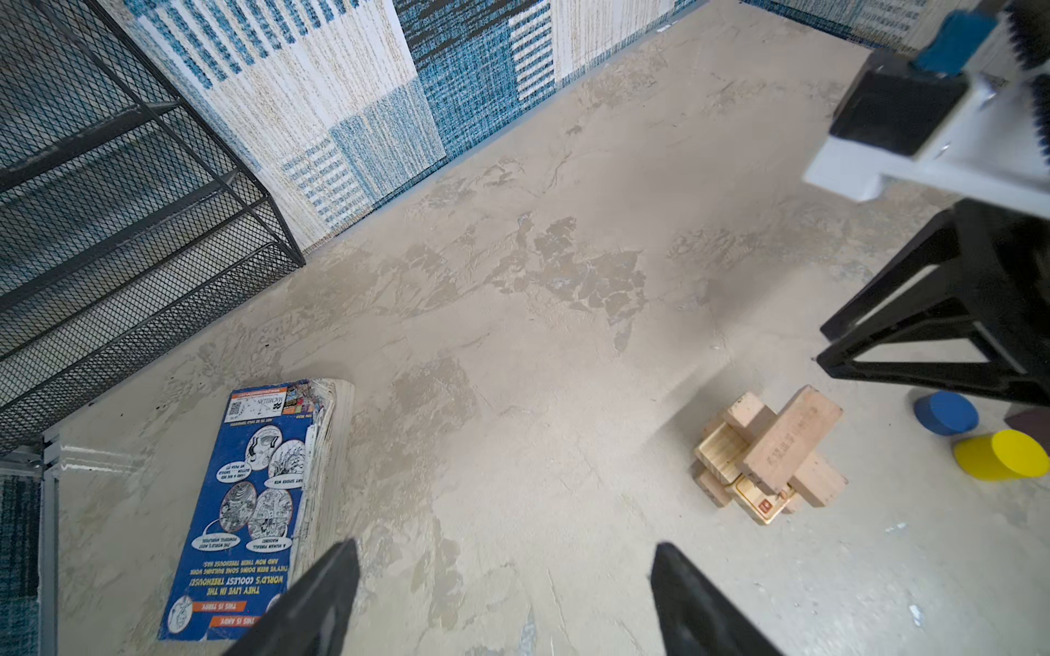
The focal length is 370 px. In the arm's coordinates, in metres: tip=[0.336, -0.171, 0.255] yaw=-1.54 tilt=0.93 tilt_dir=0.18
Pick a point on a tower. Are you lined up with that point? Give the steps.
Tower: at (773, 454)
Going straight down, the gripper lands at: (554, 512)
Offset right in the picture ≈ 0.150 m
Offset up in the picture ≈ 0.032 m
Picture right, in the arm's axes = (cos(yaw), sin(yaw)) = (cos(-1.54), sin(-1.54)) = (0.031, -1.000)
Picture up, in the arm's axes = (-sin(yaw), cos(yaw)) = (1.000, 0.031)
Move = offset right × picture right + offset up × picture up = 0.150 × (0.031, -1.000) + 0.032 × (1.000, 0.031) = (0.037, -0.149) m
New position = tip + move = (0.336, -0.171) + (0.037, -0.149) = (0.373, -0.320) m
Distance to move = √(0.037² + (-0.149)²) = 0.154 m
Lined up (within 0.02 m)? 0.154 ≥ 0.02, so no
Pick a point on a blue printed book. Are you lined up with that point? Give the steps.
Blue printed book: at (256, 511)
Going straight down, the gripper lands at: (554, 512)
Offset right in the picture ≈ -0.257 m
Offset up in the picture ≈ 0.001 m
Picture right, in the arm's axes = (cos(yaw), sin(yaw)) = (cos(-1.54), sin(-1.54)) = (0.031, -1.000)
Picture up, in the arm's axes = (-sin(yaw), cos(yaw)) = (1.000, 0.031)
Move = offset right × picture right + offset up × picture up = -0.257 × (0.031, -1.000) + 0.001 × (1.000, 0.031) = (-0.007, 0.257) m
New position = tip + move = (0.336, -0.171) + (-0.007, 0.257) = (0.329, 0.086) m
Distance to move = √((-0.007)² + 0.257²) = 0.257 m
Lined up (within 0.02 m)? 0.257 ≥ 0.02, so no
